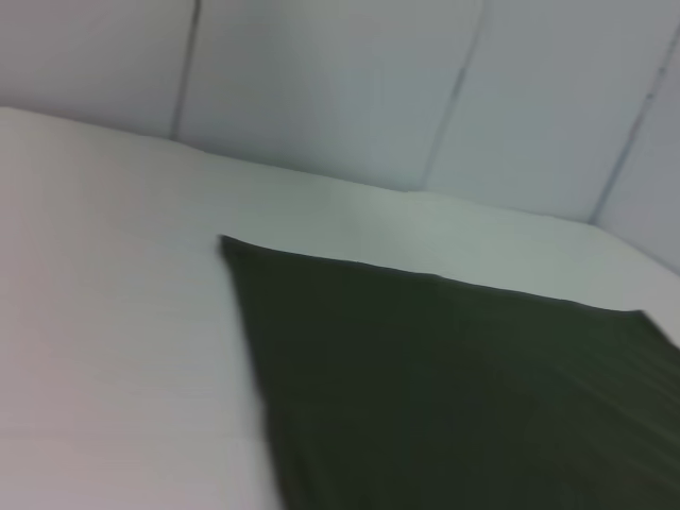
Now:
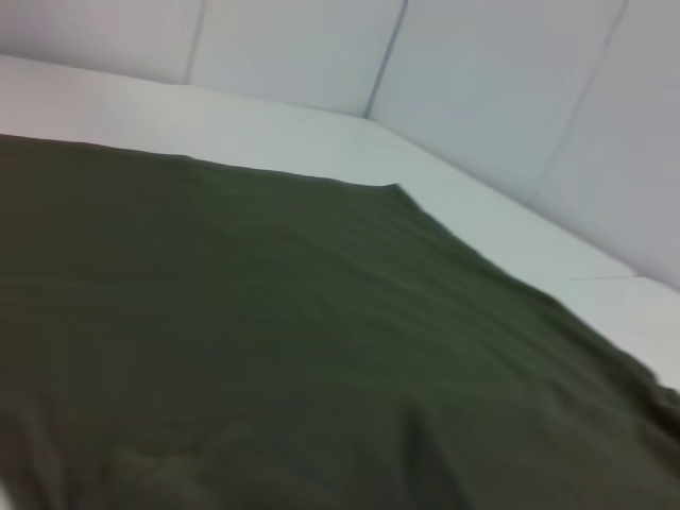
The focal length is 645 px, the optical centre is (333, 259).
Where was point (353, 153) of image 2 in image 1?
[587, 268]
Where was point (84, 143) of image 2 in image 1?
[352, 262]
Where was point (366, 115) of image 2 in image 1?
[593, 220]
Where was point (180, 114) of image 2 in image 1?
[421, 225]
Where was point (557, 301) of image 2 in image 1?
out of view
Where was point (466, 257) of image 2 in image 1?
out of view
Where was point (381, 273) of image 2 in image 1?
[642, 422]
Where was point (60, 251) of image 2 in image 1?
[353, 380]
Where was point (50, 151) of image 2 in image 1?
[327, 271]
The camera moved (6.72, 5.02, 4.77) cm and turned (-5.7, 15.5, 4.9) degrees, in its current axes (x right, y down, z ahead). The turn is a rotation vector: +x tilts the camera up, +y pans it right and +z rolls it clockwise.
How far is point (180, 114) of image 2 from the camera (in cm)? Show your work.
In image 1: (421, 225)
Lens distortion: small
Corrected for the turn = (421, 225) rotated by (5.7, -15.5, -4.9) degrees = (239, 160)
Parallax in x = 239 - 180 = 59 px
Pixels from centre = 239 - 333 = -94 px
Depth = (focal length × move right - pixels from centre × move ahead) / parallax = (645 × 6.72 - (-94) × 4.77) / 59 = (4334.4 - (-448.38)) / 59 = 4782.78 / 59 = 81.1 cm
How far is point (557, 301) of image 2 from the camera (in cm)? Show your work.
In image 1: out of view, so can't triangulate
Depth ≈ 61.0 cm
